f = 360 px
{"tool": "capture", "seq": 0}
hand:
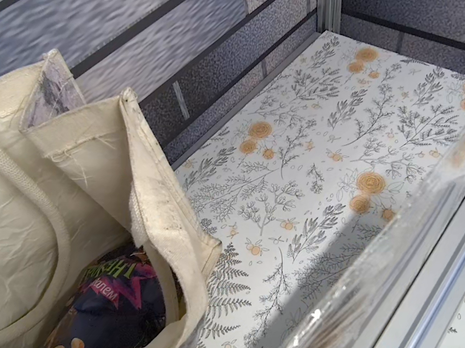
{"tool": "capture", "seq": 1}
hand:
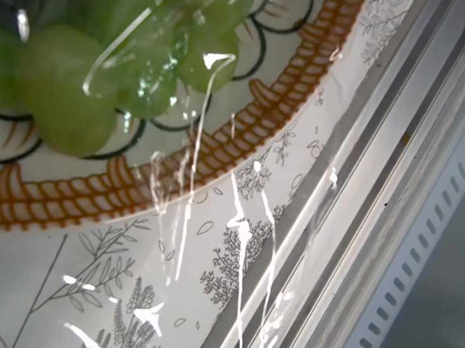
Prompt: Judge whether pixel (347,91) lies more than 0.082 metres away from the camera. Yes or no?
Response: Yes

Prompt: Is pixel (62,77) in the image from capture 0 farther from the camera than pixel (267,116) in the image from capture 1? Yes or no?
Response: Yes

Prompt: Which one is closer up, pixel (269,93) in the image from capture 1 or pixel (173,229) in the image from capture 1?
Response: Pixel (269,93) in the image from capture 1

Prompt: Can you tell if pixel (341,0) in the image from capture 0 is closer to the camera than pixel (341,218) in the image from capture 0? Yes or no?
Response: No

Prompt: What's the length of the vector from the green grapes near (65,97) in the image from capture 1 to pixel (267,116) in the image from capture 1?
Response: 0.060 metres

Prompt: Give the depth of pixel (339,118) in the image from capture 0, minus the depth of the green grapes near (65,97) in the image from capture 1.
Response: 0.543 metres

